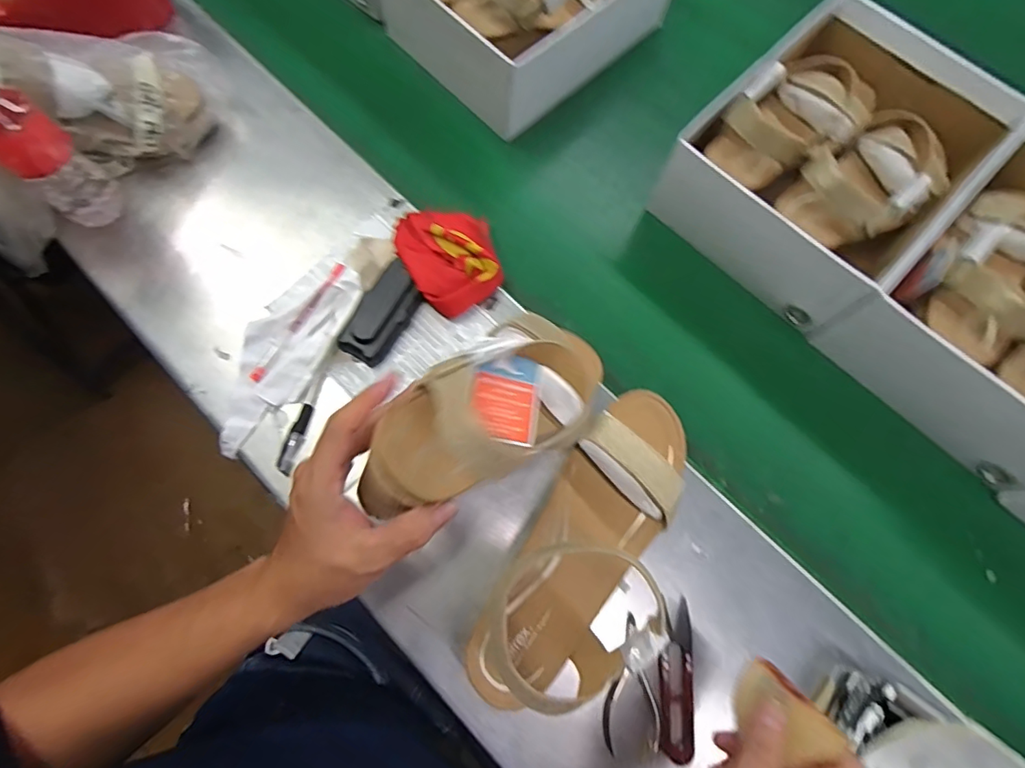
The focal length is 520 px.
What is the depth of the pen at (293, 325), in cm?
51.7
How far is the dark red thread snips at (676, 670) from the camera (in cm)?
42.4
